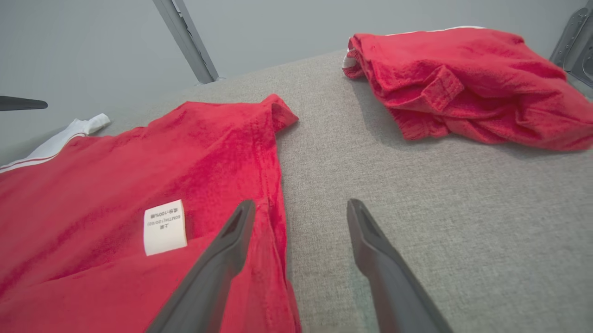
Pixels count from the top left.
Distance from camera to the spot at pixel (184, 45) minus distance to the garment at pixel (139, 184): what is it?
405 mm

how about the spot at pixel (69, 76), is it farther than 400 mm from the camera
Yes

What's nearer the camera in this picture, the spot at pixel (396, 195) or the spot at pixel (528, 292)?
The spot at pixel (528, 292)

Where along the depth axis is the spot at pixel (507, 62), counting from the camera?
163 mm

